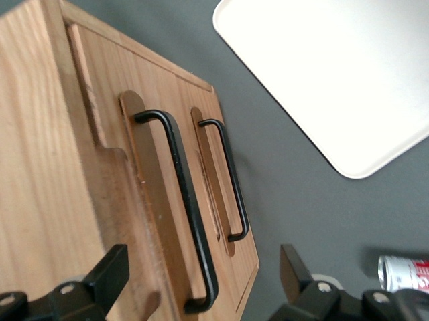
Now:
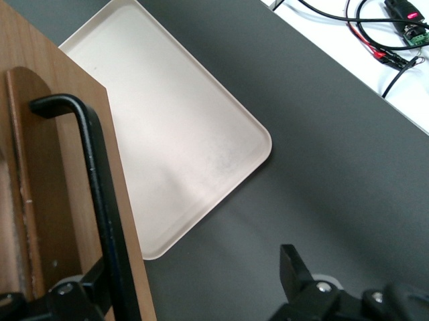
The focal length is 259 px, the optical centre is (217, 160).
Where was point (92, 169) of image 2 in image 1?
moved
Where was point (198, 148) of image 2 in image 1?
[417, 69]
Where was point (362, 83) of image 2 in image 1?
out of view
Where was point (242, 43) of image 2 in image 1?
out of view
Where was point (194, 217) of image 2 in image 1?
[405, 142]
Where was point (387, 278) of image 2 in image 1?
out of view
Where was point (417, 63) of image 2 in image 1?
out of view
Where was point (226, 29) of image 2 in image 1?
out of view
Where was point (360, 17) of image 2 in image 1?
out of view
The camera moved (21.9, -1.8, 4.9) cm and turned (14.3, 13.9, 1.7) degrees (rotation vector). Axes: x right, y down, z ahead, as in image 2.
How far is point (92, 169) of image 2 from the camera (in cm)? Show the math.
Match in image 1: it moved, so can't triangulate
Estimated depth ≈ 12.7 cm
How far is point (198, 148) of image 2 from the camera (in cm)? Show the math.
Match in image 1: (417, 69)
Lens distortion: small
With the camera's turn undone = (417, 69) rotated by (-14.3, -13.9, -1.7) degrees = (323, 140)
Disparity in x = 323 - 198 = 125 px
Pixels from centre = 323 - 217 = 106 px
Depth = (focal length · move right - pixels from centre · move ahead) / disparity = (259 · 21.9 - 106 · 4.9) / 125 = (5672.1 - 519.4) / 125 = 5152.7 / 125 = 41.2 cm
